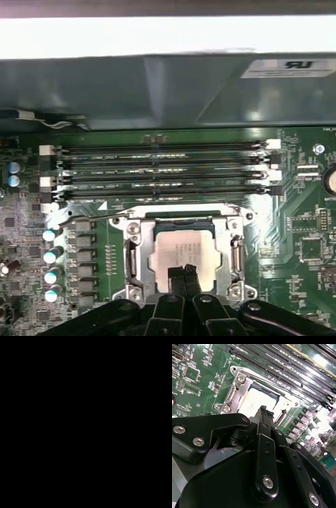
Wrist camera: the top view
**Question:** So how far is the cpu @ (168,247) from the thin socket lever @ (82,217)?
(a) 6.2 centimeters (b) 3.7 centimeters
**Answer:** (a) 6.2 centimeters

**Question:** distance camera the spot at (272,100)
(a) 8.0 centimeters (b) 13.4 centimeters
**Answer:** (b) 13.4 centimeters

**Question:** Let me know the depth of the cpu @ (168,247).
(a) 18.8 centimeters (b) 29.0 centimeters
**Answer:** (a) 18.8 centimeters

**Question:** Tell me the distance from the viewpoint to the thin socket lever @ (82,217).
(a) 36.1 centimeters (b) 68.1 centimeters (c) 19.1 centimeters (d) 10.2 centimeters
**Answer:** (c) 19.1 centimeters

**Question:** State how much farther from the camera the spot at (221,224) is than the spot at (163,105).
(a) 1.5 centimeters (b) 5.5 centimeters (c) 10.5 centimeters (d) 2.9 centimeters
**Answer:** (b) 5.5 centimeters

